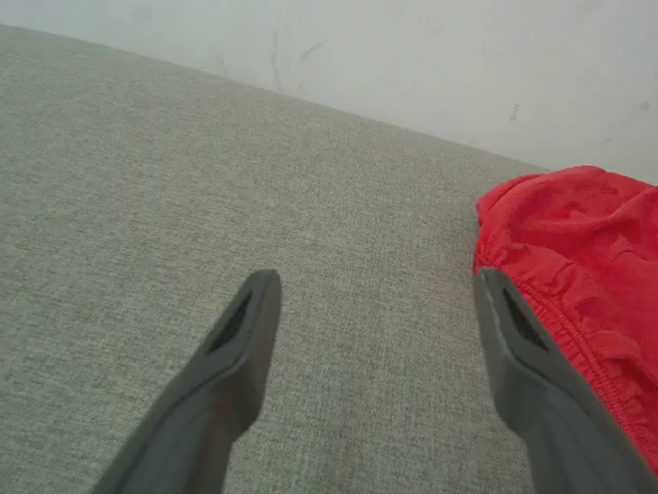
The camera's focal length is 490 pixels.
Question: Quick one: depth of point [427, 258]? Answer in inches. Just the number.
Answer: 9.9

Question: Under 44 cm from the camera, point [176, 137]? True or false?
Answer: True.

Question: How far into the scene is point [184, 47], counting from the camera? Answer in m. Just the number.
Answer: 0.570

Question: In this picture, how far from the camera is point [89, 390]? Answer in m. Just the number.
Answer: 0.176

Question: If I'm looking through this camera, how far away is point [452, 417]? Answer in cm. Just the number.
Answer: 18.2

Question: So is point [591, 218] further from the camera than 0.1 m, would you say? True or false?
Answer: True.

